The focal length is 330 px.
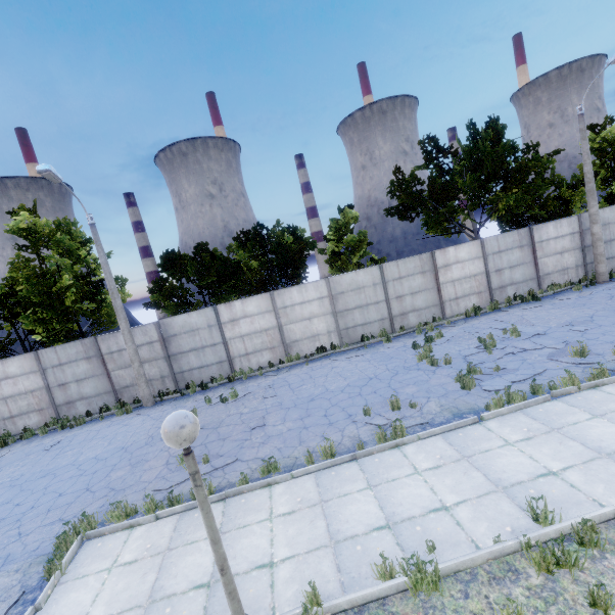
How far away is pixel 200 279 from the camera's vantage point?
1820 cm

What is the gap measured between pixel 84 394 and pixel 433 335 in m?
16.9

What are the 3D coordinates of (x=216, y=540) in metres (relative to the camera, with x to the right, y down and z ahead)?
(-0.83, 2.11, 2.91)

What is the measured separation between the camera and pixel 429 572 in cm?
405

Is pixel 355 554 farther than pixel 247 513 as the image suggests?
No

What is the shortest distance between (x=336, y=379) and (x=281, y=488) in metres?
6.09

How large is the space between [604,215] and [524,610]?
22.1 m

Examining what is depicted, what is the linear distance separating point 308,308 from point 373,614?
527 inches

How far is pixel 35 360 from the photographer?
50.7 ft

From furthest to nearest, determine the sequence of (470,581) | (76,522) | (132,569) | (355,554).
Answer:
(76,522), (132,569), (355,554), (470,581)

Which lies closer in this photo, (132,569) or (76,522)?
(132,569)

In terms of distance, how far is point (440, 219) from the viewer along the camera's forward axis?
21145mm

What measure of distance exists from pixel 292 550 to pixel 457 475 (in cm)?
327

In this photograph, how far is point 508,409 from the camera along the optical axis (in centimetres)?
772

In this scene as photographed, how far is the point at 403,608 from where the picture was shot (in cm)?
409

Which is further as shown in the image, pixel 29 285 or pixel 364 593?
pixel 29 285

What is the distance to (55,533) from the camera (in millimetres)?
7271

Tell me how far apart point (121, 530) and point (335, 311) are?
40.7 feet

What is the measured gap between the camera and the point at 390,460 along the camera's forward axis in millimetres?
7053

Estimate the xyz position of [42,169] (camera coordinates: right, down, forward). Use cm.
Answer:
(-950, -494, 1165)

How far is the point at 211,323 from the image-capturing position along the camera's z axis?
16351 mm

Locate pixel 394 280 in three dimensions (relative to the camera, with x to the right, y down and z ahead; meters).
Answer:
(4.57, -1.40, 17.22)

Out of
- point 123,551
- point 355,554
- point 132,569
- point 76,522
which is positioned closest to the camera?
point 355,554
